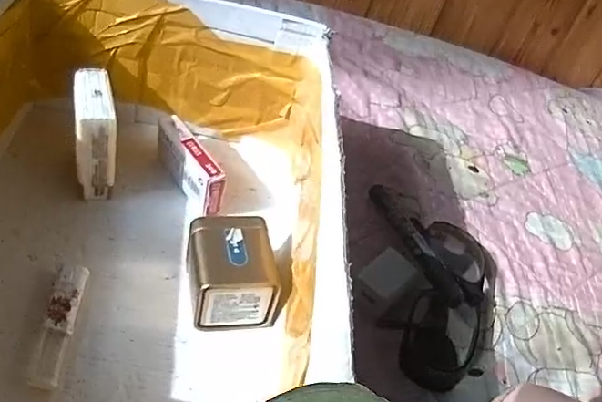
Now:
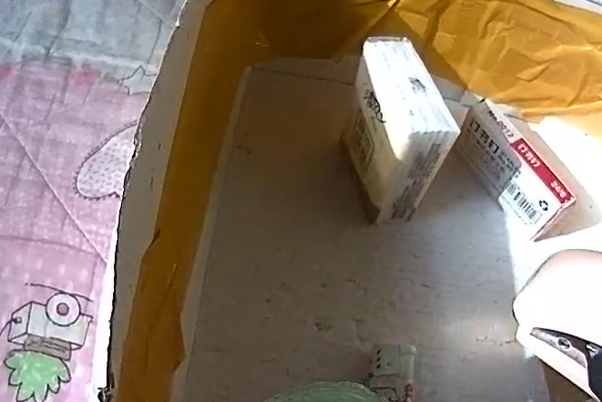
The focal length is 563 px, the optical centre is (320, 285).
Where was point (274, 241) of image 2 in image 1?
[15, 206]
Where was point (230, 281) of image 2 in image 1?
out of view
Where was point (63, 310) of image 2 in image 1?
out of view
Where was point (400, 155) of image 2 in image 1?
[80, 136]
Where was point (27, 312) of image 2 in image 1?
out of view
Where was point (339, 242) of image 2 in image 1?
[57, 209]
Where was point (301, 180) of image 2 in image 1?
[44, 172]
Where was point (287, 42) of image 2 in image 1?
[52, 84]
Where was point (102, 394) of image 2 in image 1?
out of view
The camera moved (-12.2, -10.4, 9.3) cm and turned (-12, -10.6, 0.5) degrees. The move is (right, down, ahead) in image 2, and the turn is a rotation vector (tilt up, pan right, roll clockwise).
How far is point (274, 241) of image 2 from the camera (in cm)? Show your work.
Match in image 1: (15, 206)
Lens distortion: too large to triangulate
Depth by eye ≈ 26.0 cm
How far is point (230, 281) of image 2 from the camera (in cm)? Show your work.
Match in image 1: out of view, so can't triangulate
Depth by eye ≈ 24.9 cm
